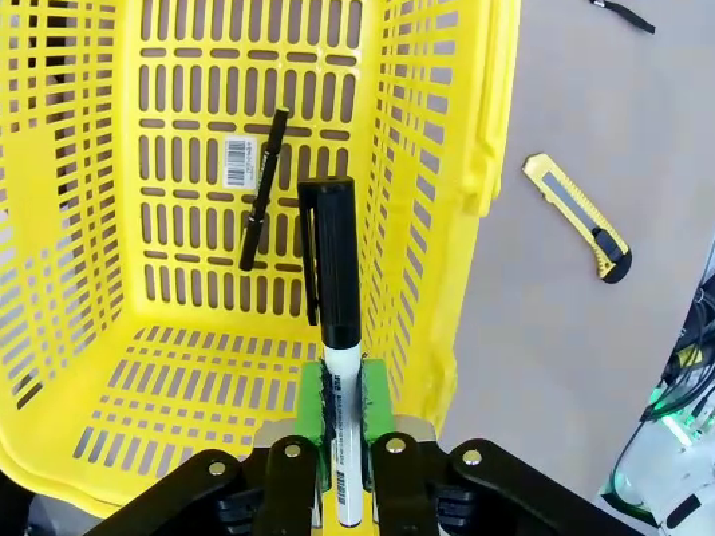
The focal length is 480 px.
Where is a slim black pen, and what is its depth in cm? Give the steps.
Pixel: (263, 190)
Edges: (245, 269), (282, 108)
Span in pixels = √((282 - 245)² + (269 - 108)²) = 165 px
Actual span ≈ 12.5 cm
Depth = focal length · actual span / span in pixels = 480 · 12.5 / 165 = 36.4 cm
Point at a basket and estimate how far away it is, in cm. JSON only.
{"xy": [36, 185], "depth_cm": 25.5}
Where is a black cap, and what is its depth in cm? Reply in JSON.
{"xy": [339, 319], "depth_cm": 13.4}
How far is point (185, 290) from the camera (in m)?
0.393
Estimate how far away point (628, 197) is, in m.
0.355
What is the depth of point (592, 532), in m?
0.069
